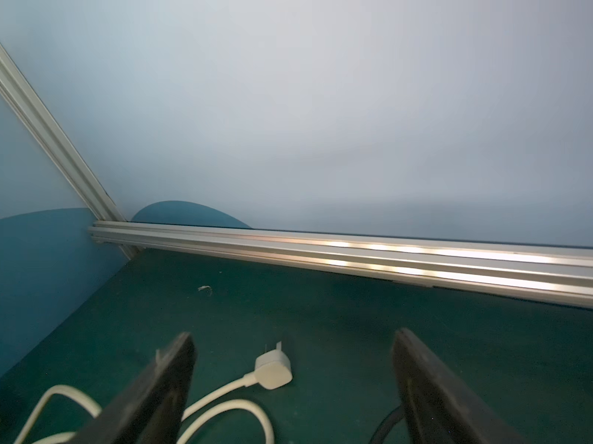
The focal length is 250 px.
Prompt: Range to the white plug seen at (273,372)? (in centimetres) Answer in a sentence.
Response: Along the camera's viewing axis, the white plug seen at (273,372) is 27.2 centimetres out.

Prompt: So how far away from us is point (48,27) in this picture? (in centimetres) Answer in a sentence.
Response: Point (48,27) sits 34.0 centimetres from the camera.

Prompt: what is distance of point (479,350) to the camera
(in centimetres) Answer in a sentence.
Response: The z-distance from the camera to point (479,350) is 25.9 centimetres.

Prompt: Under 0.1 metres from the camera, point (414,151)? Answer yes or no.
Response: no

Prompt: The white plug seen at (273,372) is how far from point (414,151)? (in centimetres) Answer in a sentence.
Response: A string stretched from point (414,151) to the white plug seen at (273,372) would measure 26.1 centimetres.

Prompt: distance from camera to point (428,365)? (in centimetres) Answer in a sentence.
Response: The depth of point (428,365) is 7.4 centimetres.

